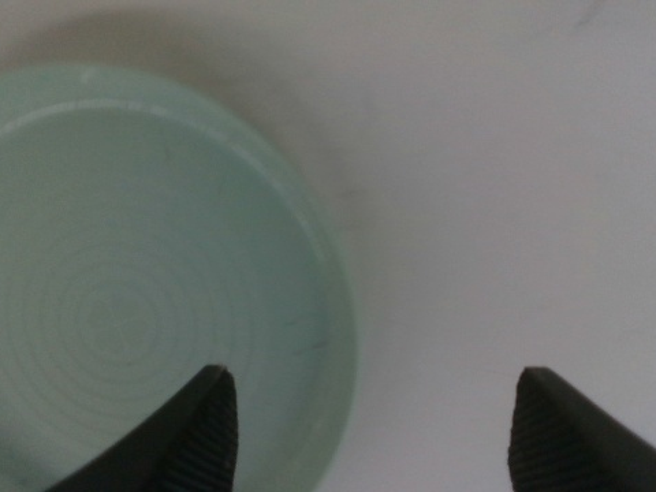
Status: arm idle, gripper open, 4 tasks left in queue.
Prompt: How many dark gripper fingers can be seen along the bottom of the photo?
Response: There are two gripper fingers in view.

Prompt: How far away does the surface at x=369, y=381 sit from the point where this was shot? Reply in plain English.
Response: Measured from the camera, the surface at x=369, y=381 is 23 cm away.

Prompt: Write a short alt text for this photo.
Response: A round dish with faint concentric rings sits on a plain surface, seen past a robot gripper.

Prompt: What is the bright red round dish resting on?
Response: The dish is pale green, not red; it's on a whitish surface.

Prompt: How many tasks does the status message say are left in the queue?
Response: The status message says 4 tasks are left in the queue.

Prompt: How far is the green bowl at x=108, y=286 from me, looking through this camera? Reply in plain English.
Response: Relative to the camera, the green bowl at x=108, y=286 sits at a depth of 23 cm.

Prompt: I want to know how far the surface at x=392, y=32 is from the green bowl at x=108, y=286. Reply in plain English.
Response: The segment joining the surface at x=392, y=32 and the green bowl at x=108, y=286 has a length of 13 cm.

